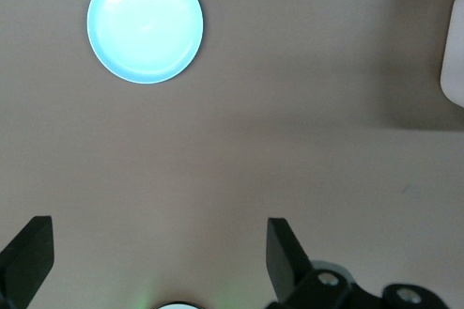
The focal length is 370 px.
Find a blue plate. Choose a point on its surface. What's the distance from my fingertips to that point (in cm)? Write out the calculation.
Where the fingertips would meet: at (159, 238), depth ~ 16.4 cm
Blue plate: at (145, 12), depth ~ 57.8 cm
Forward = object depth - fingertip depth = 57.8 - 16.4 = 41.4 cm
Right of the fingertips ~ -4.9 cm
Down from the fingertips ~ -20.2 cm
Straight-line distance = sqrt(forward**2 + right**2 + down**2) = sqrt(41.4**2 + (-4.9)**2 + (-20.2)**2) = 46.3 cm
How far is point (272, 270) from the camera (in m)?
0.14
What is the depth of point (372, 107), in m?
0.59
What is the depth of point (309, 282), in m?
0.10
